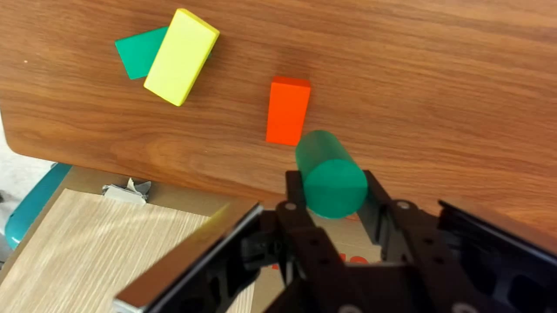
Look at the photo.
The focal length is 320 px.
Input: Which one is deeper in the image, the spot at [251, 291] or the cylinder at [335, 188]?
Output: The spot at [251, 291].
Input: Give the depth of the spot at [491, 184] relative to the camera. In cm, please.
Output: 28.6 centimeters.
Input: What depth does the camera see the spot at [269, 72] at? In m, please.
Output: 0.261 meters.
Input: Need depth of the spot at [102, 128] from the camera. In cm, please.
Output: 29.5 centimeters.
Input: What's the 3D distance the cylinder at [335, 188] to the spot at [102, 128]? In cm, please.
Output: 24.3 centimeters.
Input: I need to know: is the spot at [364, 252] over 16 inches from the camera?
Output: No.
